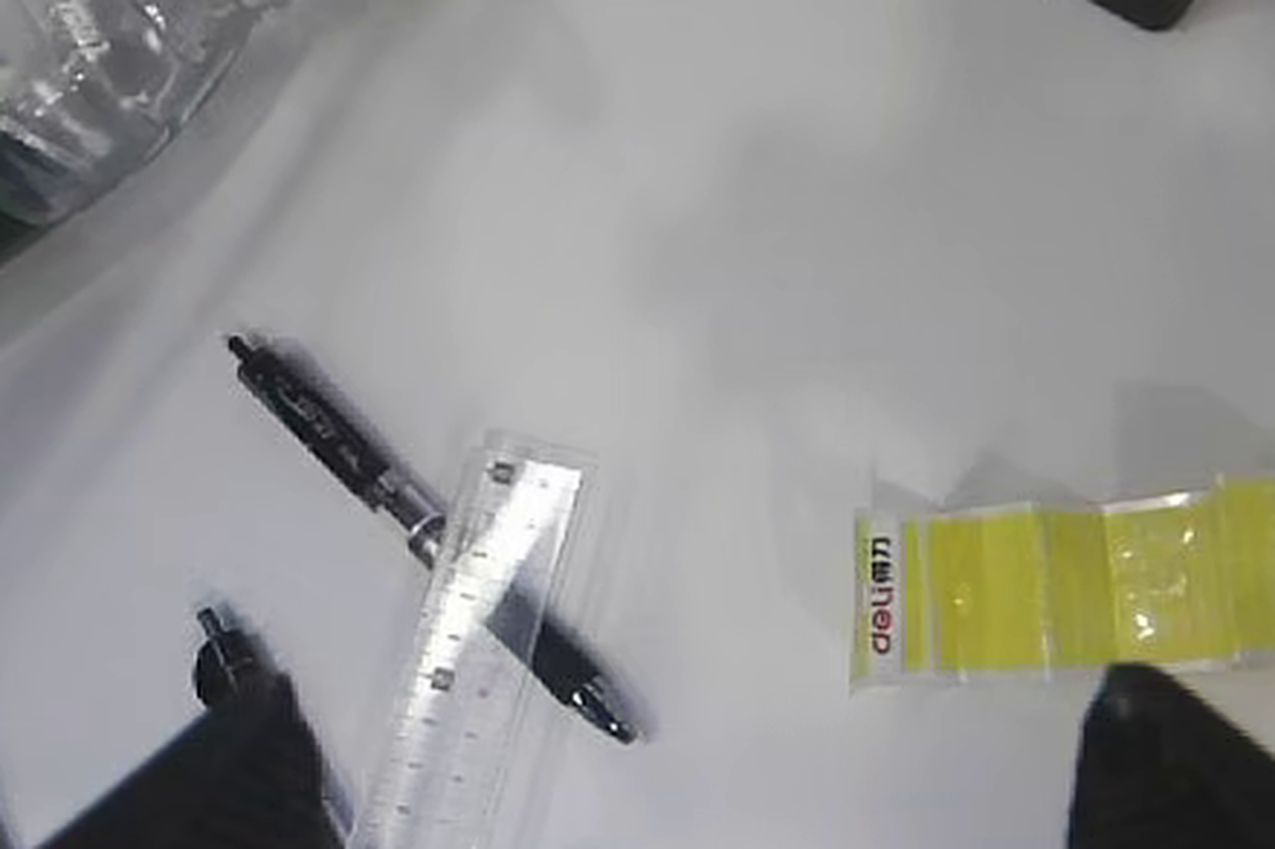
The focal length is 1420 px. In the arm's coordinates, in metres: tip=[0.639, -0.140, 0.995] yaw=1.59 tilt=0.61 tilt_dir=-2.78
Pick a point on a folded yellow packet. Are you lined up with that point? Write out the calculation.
Folded yellow packet: pixel (1108, 580)
Going straight down, the gripper lands at: (868, 648)
Gap right in the image ~ 0.052 m
Gap up in the image ~ 0.014 m
Image right, in the arm's axes = (cos(yaw), sin(yaw)) = (cos(1.59), sin(1.59)) = (-0.019, 1.000)
Image up, in the arm's axes = (-sin(yaw), cos(yaw)) = (-1.000, -0.019)
Move = gap right * image right + gap up * image up = 0.052 * (-0.019, 1.000) + 0.014 * (-1.000, -0.019) = (-0.015, 0.052) m
New position = tip + move = (0.639, -0.140) + (-0.015, 0.052) = (0.624, -0.088) m
Distance to move = sqrt((-0.015)**2 + 0.052**2) = 0.054 m
Lined up (within 0.02 m)? 0.054 >= 0.02, so no
